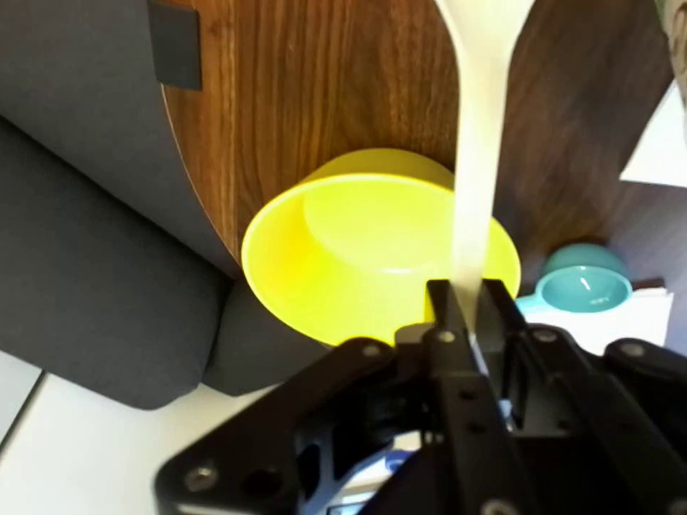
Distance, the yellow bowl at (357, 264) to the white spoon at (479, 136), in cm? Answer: approx. 28.5 cm
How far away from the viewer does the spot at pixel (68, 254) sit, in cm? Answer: approx. 127.3 cm
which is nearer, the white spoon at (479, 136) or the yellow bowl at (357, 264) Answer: the white spoon
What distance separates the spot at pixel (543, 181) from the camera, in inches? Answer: approx. 13.5 in
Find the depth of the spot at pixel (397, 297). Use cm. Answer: approx. 42.2 cm
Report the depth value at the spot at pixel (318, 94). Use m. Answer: approx. 0.316 m
